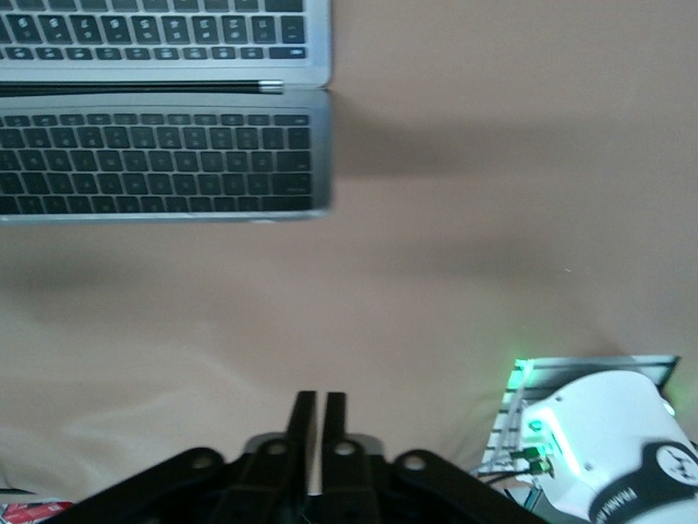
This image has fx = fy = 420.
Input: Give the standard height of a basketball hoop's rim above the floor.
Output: A standard basketball rim is 10 feet (about 3.05 metres) above the floor.
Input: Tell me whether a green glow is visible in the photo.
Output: Yes, there is a green glow in the photo.
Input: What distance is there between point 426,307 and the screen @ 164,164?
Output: 27.0cm
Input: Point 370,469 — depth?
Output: 10.7cm
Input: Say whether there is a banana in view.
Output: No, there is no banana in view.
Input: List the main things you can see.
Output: laptop, black gripper, white rounded device, brownish surface
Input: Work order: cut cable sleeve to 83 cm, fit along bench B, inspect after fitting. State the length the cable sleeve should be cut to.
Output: 83 cm
